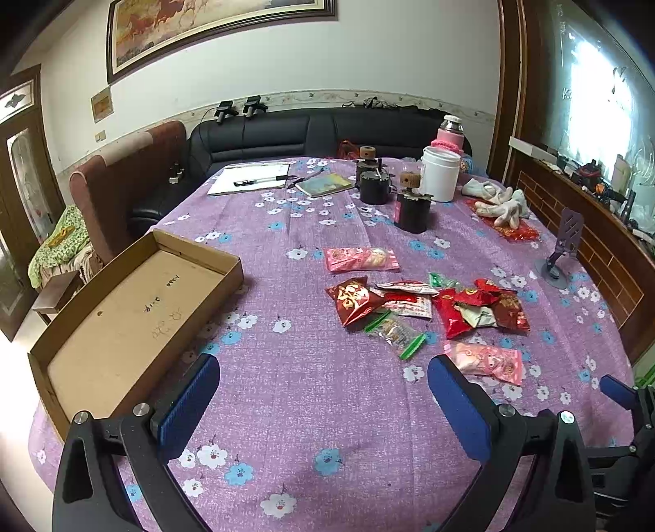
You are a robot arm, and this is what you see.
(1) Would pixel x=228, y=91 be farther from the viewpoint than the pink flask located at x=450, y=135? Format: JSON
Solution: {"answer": true}
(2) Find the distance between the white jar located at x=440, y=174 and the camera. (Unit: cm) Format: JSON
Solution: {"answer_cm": 44}
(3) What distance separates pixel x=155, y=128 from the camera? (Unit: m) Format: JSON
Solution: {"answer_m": 1.16}
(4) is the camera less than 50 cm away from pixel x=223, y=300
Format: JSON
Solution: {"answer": true}
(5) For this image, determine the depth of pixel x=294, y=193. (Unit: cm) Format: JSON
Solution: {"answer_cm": 51}
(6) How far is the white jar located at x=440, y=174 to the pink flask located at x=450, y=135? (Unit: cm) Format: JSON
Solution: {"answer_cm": 14}
